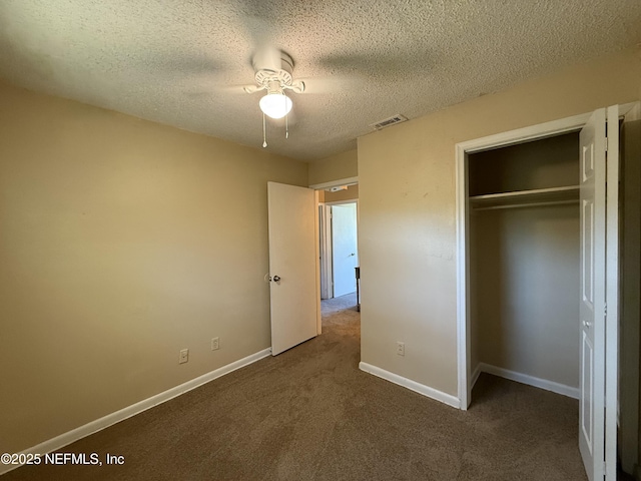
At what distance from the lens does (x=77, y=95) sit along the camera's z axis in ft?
5.95

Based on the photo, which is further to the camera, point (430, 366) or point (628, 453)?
point (430, 366)

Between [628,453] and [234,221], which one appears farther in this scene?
[234,221]

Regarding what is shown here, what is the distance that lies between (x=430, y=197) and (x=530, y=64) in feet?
3.25

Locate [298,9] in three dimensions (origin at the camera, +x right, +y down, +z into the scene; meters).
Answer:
(-0.09, -1.01, 1.15)

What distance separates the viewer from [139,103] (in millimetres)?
1944

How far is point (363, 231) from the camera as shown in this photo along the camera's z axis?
2.65 metres

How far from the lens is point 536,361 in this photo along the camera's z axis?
7.87ft

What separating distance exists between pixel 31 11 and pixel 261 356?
304 cm

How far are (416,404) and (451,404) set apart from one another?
27 centimetres

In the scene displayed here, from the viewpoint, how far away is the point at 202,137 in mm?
2555

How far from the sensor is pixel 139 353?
2160mm

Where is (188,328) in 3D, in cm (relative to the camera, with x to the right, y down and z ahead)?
(-123, 82, 245)

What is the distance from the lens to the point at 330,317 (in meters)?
4.56

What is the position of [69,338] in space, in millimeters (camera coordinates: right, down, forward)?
(-1762, 686, 1846)

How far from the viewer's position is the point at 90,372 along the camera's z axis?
1.93m

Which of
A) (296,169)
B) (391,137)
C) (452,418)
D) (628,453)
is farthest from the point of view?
(296,169)

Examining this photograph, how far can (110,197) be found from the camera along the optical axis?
2016 mm

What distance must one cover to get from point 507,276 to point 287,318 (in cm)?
239

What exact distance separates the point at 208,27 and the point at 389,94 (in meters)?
1.20

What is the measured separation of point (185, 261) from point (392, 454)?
220cm

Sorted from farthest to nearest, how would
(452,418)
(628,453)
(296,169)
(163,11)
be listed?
1. (296,169)
2. (452,418)
3. (628,453)
4. (163,11)

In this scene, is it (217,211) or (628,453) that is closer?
(628,453)
